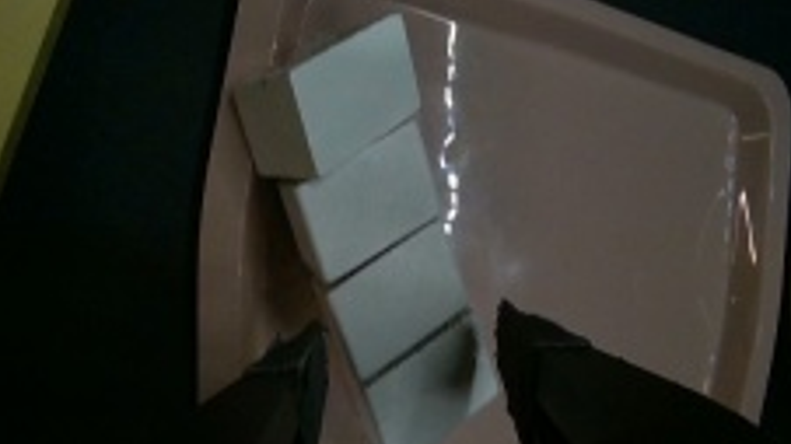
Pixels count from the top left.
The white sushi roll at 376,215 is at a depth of 0.151m.
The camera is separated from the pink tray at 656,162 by 0.221m.
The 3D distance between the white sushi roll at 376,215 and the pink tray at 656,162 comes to 0.134m.
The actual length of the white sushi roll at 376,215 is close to 0.039m.
